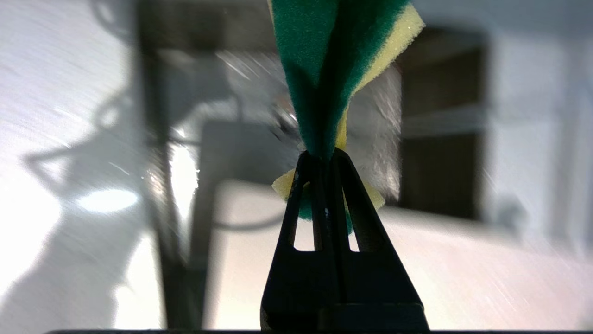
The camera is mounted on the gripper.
Question: Please verify whether the lens is less than 6 centimetres from the spot at pixel column 313, row 165.
Answer: no

